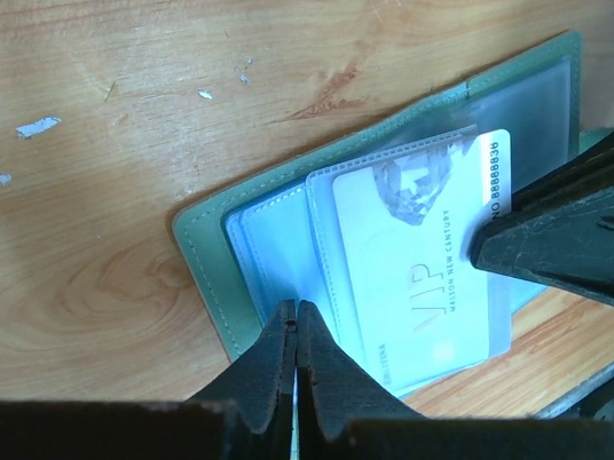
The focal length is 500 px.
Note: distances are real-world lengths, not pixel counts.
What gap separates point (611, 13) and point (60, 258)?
0.21 m

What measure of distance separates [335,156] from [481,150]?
0.04 metres

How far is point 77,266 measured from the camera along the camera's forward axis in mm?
119

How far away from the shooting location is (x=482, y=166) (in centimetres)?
14.6

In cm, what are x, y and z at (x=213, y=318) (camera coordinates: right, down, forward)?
(-2.7, 2.6, 14.4)

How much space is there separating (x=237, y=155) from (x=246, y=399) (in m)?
0.07

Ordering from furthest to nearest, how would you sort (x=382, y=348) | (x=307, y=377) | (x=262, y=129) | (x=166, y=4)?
(x=382, y=348) → (x=262, y=129) → (x=166, y=4) → (x=307, y=377)

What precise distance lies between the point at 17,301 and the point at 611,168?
6.36 inches

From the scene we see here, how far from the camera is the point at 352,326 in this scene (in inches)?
6.28

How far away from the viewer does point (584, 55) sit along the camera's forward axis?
18.9cm

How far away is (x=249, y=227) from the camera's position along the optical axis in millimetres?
136

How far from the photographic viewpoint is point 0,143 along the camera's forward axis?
0.10 metres

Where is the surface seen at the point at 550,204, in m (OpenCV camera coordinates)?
(0.070, -0.007, 0.144)

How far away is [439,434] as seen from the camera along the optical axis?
0.03m

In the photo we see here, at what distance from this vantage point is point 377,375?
0.17 meters

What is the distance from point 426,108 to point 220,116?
0.222 ft

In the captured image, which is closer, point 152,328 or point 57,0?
point 57,0

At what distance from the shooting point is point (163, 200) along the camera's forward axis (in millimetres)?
125

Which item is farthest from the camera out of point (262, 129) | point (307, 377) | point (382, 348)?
point (382, 348)

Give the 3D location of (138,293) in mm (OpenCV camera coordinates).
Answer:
(-45, 17, 130)

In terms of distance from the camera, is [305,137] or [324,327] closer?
[324,327]

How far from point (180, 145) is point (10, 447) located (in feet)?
0.33

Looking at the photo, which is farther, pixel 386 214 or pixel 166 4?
pixel 386 214
